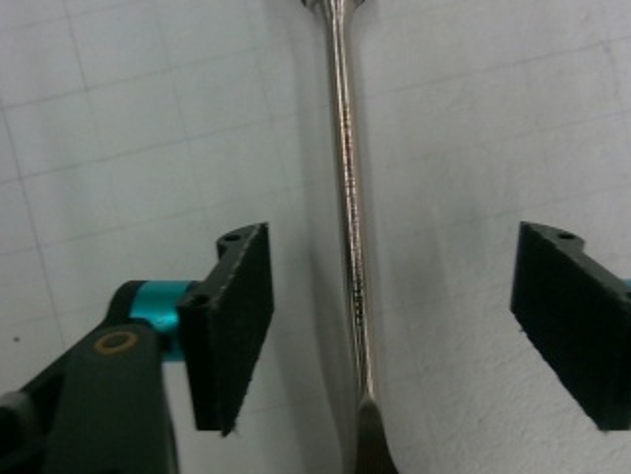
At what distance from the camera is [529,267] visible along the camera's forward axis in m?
0.082

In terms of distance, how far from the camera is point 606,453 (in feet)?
0.380

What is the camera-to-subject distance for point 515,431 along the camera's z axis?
11.7cm

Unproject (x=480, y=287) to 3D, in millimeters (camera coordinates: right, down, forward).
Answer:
(46, 14, 116)

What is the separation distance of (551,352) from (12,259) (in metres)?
0.139

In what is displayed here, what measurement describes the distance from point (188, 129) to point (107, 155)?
0.93 inches

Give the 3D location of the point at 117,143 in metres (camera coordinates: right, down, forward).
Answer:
(-0.055, -0.026, 0.123)

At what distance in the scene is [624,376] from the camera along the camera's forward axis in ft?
0.195

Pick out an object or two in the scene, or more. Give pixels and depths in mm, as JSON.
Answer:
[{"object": "shaft", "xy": [350, 198], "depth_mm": 118}]

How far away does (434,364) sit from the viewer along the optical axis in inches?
4.66

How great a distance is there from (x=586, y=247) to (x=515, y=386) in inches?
1.72

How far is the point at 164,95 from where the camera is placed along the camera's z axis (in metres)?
0.121

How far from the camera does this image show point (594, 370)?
64mm

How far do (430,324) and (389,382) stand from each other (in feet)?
0.066

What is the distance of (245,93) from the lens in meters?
0.119
